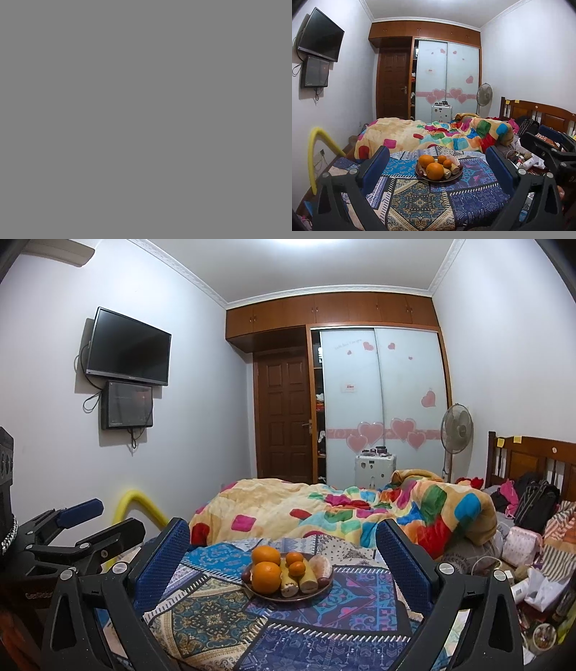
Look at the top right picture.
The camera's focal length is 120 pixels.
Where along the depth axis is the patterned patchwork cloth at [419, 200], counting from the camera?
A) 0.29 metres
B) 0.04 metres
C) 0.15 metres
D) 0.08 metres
A)
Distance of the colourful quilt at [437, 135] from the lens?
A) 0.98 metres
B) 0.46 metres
A)
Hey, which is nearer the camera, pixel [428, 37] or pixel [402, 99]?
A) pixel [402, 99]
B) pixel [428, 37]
B)
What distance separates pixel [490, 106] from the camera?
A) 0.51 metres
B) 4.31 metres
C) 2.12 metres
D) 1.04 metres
C)
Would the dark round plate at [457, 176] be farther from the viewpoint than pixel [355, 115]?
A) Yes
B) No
B)
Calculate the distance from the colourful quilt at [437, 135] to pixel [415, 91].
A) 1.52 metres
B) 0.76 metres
A)
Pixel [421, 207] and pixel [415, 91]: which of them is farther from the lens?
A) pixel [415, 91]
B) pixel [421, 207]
A)
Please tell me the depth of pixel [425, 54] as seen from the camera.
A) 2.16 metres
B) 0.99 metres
A)
